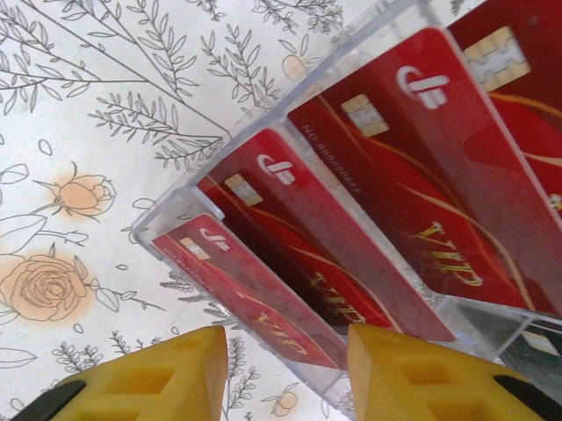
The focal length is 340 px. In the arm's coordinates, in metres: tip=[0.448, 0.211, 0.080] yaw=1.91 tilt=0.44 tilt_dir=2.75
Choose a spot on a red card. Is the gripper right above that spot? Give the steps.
Red card: at (407, 131)
Where the gripper would land: (261, 301)
Offset right in the picture ≈ 0.023 m
Offset up in the picture ≈ 0.054 m
Picture right, in the arm's axes = (cos(yaw), sin(yaw)) = (cos(1.91), sin(1.91)) = (-0.333, 0.943)
Picture up, in the arm's axes = (-sin(yaw), cos(yaw)) = (-0.943, -0.333)
Move = offset right × picture right + offset up × picture up = 0.023 × (-0.333, 0.943) + 0.054 × (-0.943, -0.333) = (-0.059, 0.004) m
Target = tip + move = (0.448, 0.211) + (-0.059, 0.004) = (0.389, 0.215) m
Length of the move = √((-0.059)² + 0.004²) = 0.059 m
Lined up (within 0.02 m)? 0.059 ≥ 0.02, so no
